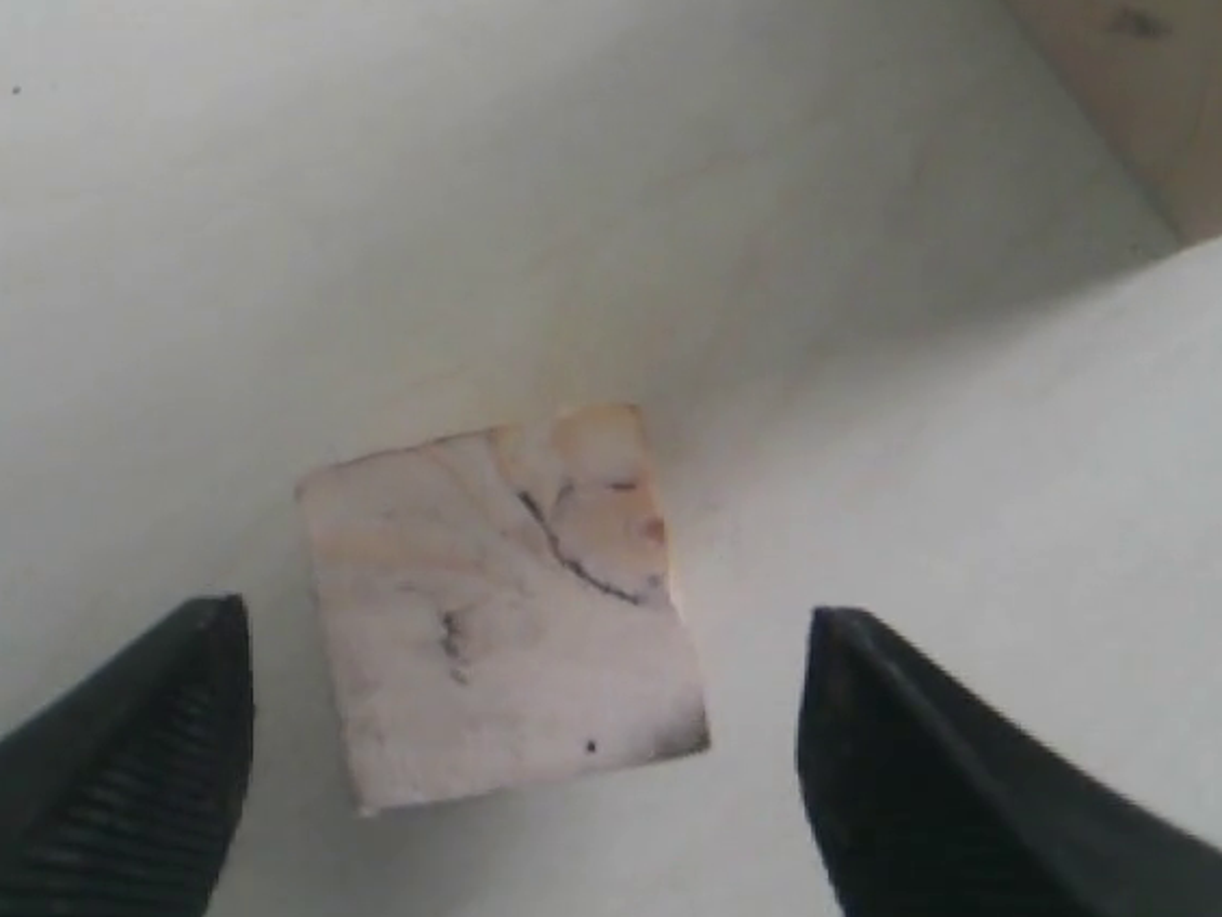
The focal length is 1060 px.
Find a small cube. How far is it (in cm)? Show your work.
Location: (513, 649)
Edges: (466, 436), (537, 781)
Apparent size = sqrt((537 - 466)^2 + (781 - 436)^2) = 352 px
Real size ≈ 3.8 cm
Distance from the camera = focal length * real size / apparent size = 1060 * 3.8 / 352 = 11.4 cm
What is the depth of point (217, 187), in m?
0.163
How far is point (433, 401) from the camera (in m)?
0.158
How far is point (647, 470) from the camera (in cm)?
11.7
